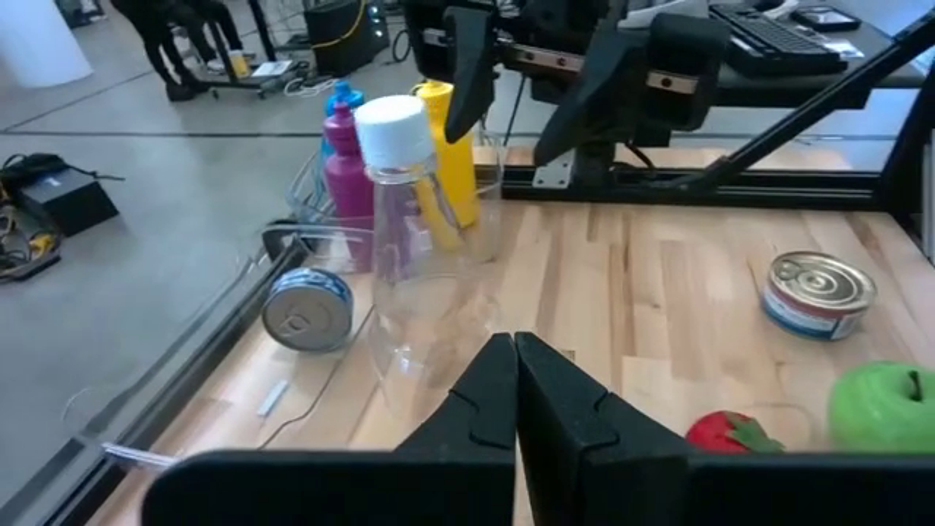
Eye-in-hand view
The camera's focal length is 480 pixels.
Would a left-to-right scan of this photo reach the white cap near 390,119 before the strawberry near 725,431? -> yes
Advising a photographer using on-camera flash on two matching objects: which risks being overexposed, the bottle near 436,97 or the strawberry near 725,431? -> the strawberry
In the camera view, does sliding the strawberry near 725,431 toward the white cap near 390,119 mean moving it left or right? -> left
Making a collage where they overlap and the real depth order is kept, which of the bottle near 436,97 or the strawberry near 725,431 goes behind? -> the bottle
